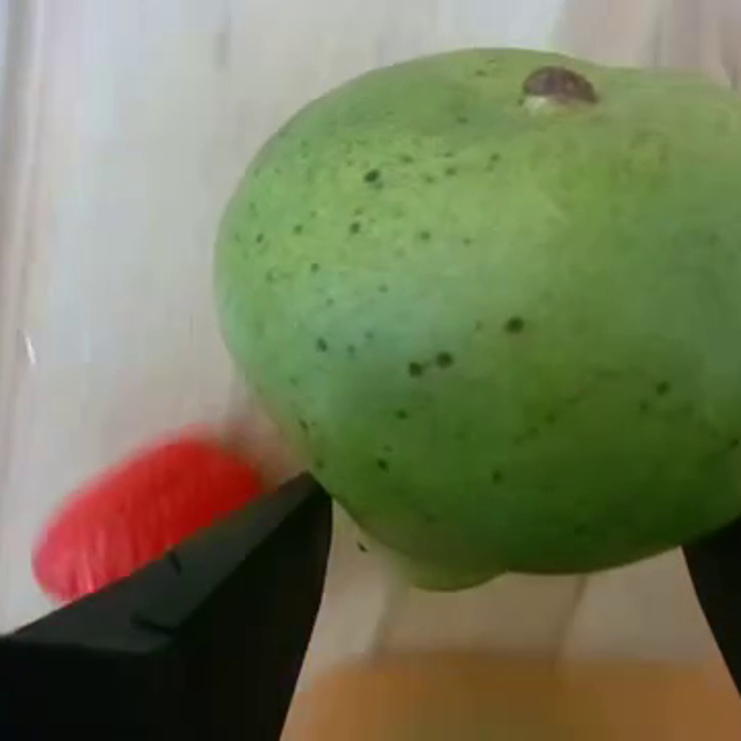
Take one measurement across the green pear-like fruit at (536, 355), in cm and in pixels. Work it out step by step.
Actual span: about 6.0 cm
Endpoints: (496, 50), (565, 572)
Span in the image = sqrt((565 - 496)^2 + (572 - 50)^2) = 527 px
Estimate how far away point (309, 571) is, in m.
0.093
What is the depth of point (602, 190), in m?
0.062
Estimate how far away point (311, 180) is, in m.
0.070
